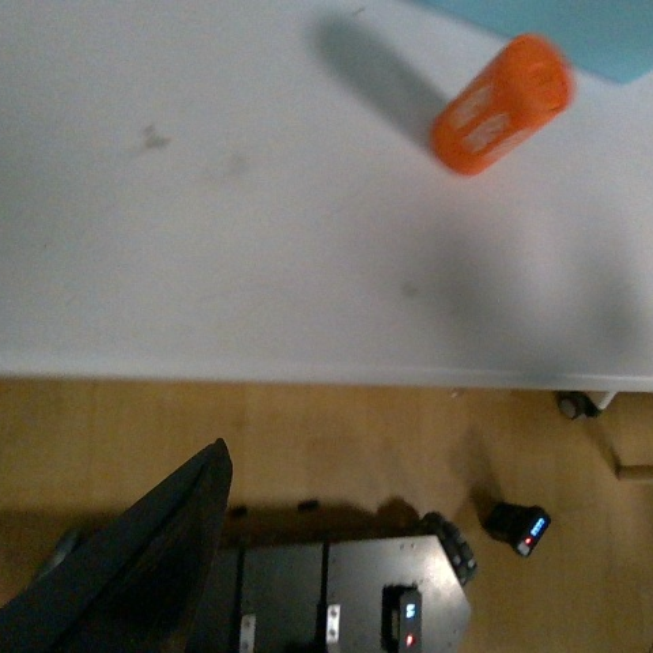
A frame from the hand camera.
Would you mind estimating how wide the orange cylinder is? Looks like 1.7 inches.
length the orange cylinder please 3.5 inches, roughly.
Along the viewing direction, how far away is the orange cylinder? Somewhere near 10.9 inches.
